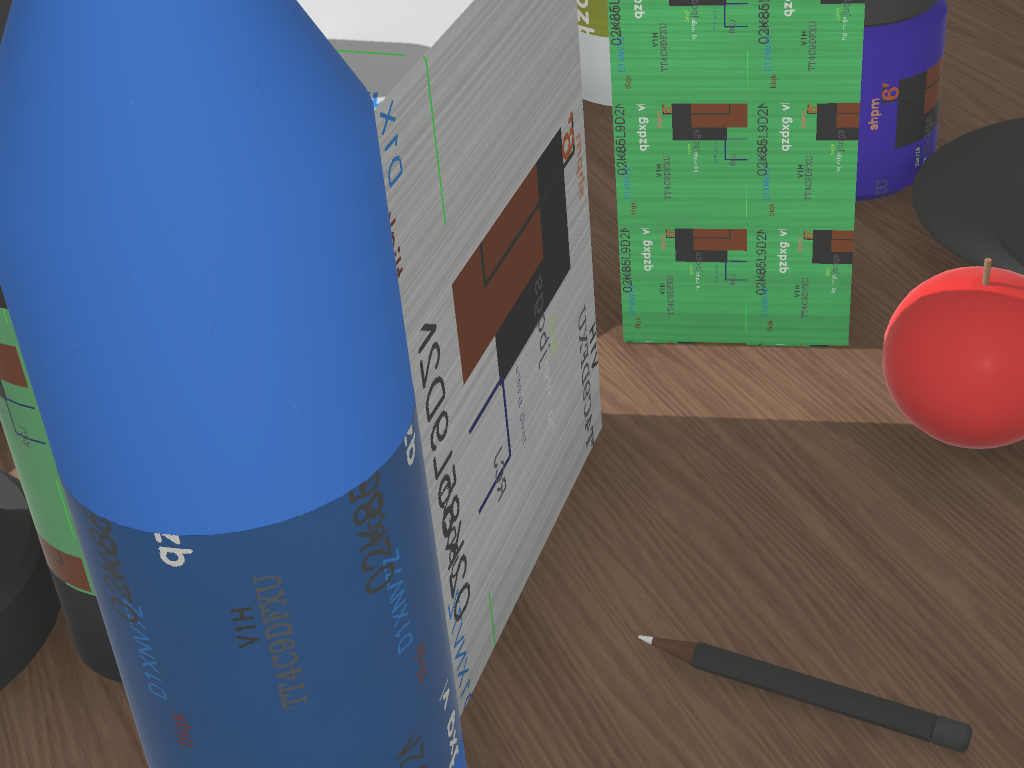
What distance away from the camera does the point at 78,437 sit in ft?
1.15

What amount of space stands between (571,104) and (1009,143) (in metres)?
0.32

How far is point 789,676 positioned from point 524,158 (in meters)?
0.18

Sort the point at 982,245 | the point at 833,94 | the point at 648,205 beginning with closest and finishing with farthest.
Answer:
the point at 833,94
the point at 648,205
the point at 982,245

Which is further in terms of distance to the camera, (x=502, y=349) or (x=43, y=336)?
(x=502, y=349)

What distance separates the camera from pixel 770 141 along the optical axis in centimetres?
61.8

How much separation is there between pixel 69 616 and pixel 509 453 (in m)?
0.16

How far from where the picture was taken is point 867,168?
75.2cm

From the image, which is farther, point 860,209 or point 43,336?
point 860,209

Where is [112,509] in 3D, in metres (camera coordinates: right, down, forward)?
(-0.090, 0.028, 0.360)

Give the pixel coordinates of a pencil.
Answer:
(820, 693)

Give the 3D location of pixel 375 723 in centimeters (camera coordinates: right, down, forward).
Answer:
(-3.5, 8.6, 40.5)

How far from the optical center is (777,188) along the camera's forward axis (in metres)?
0.63

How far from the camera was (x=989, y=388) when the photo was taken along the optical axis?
0.57 metres

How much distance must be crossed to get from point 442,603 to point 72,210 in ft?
0.53

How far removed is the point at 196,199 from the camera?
312 mm

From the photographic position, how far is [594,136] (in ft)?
2.78

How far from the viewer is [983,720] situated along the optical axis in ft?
1.63
